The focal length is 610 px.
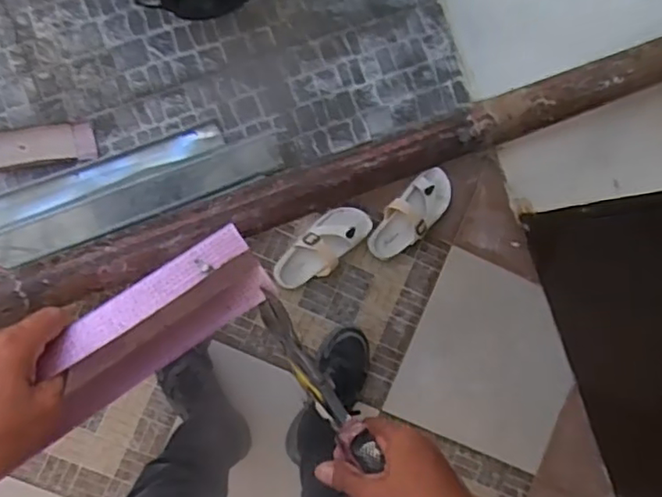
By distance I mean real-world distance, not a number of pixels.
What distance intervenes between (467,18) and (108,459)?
1.214 metres

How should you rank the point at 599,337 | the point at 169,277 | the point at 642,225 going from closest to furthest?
the point at 169,277 < the point at 642,225 < the point at 599,337

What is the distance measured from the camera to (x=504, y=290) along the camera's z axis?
55.80 inches

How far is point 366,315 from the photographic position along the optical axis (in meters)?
1.366

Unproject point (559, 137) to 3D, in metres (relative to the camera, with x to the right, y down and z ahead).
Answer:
(0.439, -0.213, 1.188)

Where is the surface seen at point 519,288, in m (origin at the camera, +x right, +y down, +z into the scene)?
(0.435, 0.093, 1.423)

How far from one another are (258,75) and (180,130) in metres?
0.207

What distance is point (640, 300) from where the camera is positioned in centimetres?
128.9

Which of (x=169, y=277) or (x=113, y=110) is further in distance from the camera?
(x=113, y=110)

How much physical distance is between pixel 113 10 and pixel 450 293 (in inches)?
37.17

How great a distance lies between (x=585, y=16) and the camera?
0.976m

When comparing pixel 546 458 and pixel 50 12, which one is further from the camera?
pixel 546 458

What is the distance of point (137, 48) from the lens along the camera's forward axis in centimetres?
130.2

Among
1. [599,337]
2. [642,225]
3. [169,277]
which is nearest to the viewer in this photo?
[169,277]

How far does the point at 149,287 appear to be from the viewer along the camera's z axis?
44.6cm

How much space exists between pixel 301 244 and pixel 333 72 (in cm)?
38.7

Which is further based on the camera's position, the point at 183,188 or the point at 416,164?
the point at 183,188

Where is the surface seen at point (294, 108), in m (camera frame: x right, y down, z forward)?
(-0.079, -0.303, 1.324)

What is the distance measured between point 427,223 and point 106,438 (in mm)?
818

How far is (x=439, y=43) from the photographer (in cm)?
141.1

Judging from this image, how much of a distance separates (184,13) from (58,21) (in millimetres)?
304

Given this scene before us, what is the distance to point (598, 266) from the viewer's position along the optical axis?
52.53 inches

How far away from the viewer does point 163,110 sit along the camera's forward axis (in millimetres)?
1316
